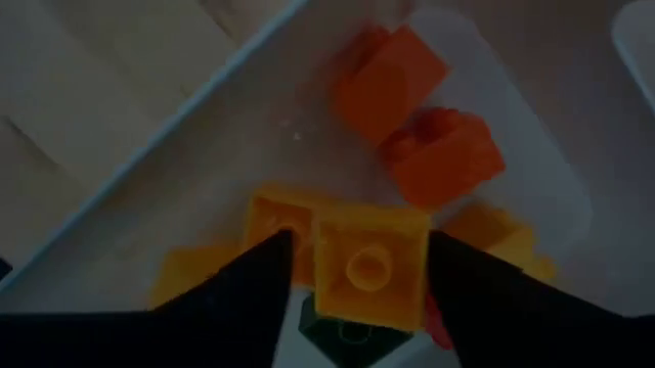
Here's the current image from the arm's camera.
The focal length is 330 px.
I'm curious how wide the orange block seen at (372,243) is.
Roughly 3.1 centimeters.
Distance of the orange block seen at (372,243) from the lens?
Maybe 9.2 centimeters.
